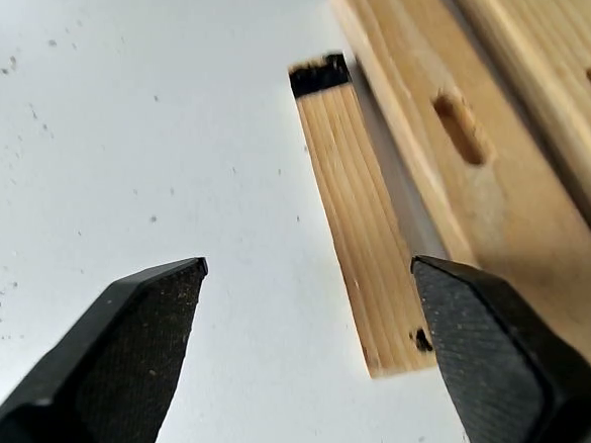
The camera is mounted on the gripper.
What depth would a depth sensor at the camera report for the spot at [324, 152]?

The camera is 14.4 cm from the spot at [324, 152].

How far is the outer leg near [472, 174] from where the picture was taken?

11.2 cm from the camera.

camera to the spot at [222, 82] distance pls

18.0 cm.

The outer leg near [472, 174] and the spot at [222, 82]: distance?

That's roughly 13.9 cm.

Measure the spot at [336, 191] to the spot at [324, 152], straight line.

Close to 2.0 cm.

